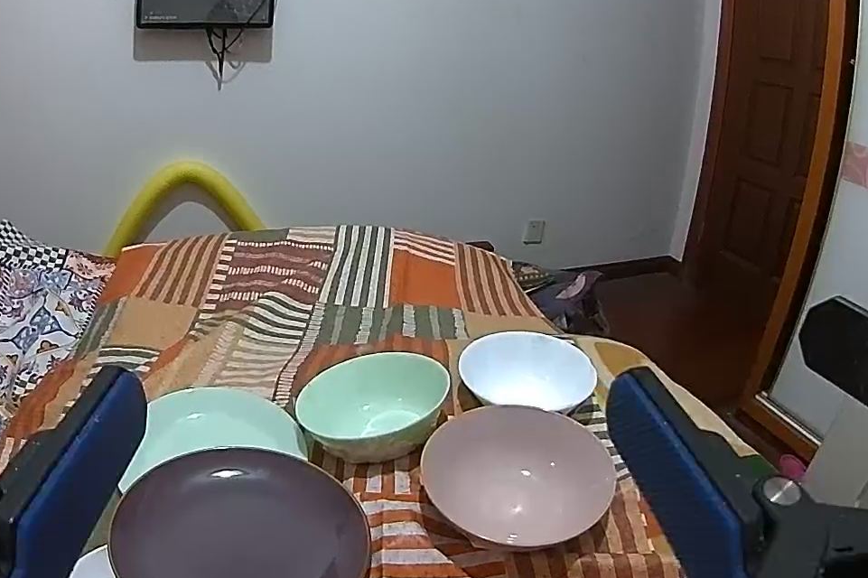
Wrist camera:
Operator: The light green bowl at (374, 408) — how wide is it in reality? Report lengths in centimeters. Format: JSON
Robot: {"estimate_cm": 13.8}
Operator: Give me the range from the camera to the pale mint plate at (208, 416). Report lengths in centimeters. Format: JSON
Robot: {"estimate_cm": 52.0}
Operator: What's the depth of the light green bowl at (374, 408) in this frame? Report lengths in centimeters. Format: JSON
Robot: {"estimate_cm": 53.1}
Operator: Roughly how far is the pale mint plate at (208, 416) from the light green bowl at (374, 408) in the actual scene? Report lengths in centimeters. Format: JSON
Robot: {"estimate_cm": 17.0}
